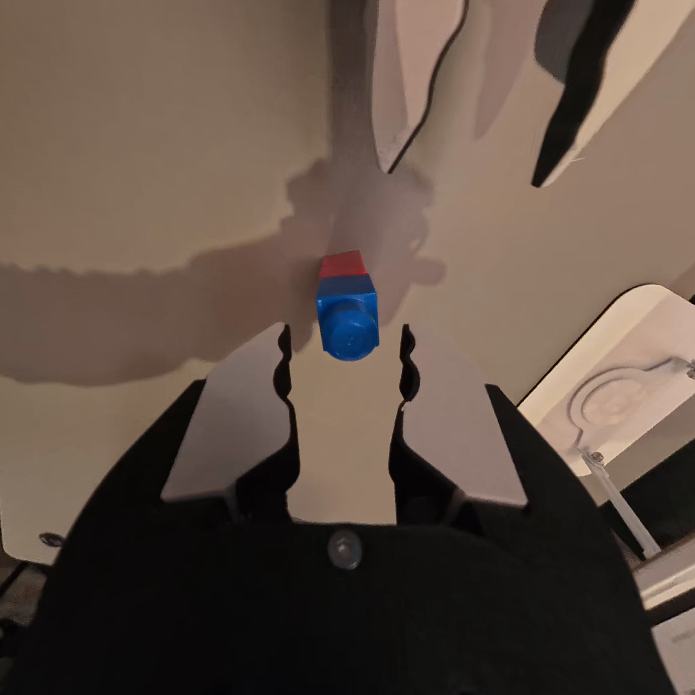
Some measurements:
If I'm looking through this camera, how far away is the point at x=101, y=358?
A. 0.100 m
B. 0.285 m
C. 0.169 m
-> B. 0.285 m
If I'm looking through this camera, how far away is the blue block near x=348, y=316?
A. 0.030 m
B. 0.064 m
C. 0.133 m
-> C. 0.133 m
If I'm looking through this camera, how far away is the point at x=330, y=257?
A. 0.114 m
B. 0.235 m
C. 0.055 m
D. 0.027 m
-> B. 0.235 m
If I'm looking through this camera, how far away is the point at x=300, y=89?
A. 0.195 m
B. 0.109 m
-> A. 0.195 m
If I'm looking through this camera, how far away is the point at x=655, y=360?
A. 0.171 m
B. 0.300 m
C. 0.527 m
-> B. 0.300 m
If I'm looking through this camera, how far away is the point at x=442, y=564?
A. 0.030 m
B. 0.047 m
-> B. 0.047 m
